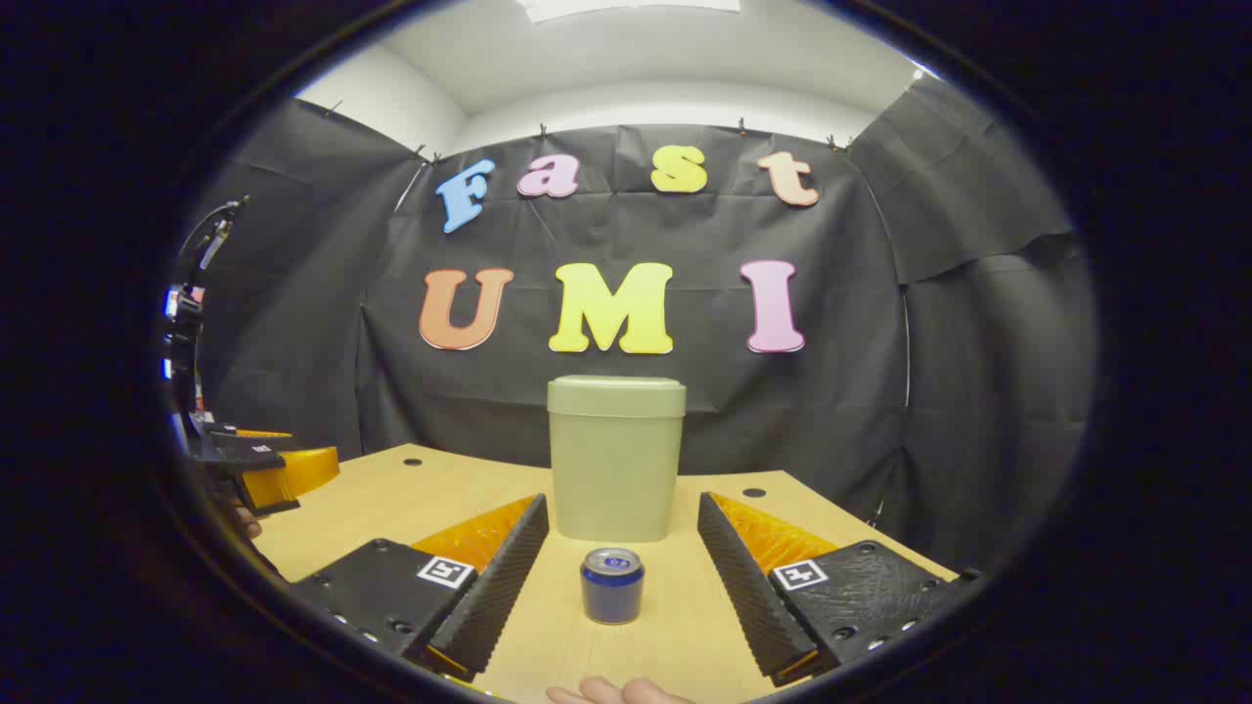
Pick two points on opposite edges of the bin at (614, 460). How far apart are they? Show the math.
Physical size: about 18.7 cm
Edges: (550, 457), (678, 461)
Size in the image = sqrt((678 - 550)^2 + (461 - 457)^2) = 128 px
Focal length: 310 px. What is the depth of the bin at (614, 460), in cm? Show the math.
Depth = focal length * physical size / size in the image = 310 * 18.7 / 128 = 45.3 cm
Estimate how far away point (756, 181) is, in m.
0.85
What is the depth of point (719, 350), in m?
0.83
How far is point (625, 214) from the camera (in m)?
0.93
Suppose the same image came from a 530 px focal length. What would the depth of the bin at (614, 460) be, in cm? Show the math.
Depth = focal length * physical size / size in the image = 530 * 18.7 / 128 = 77.4 cm
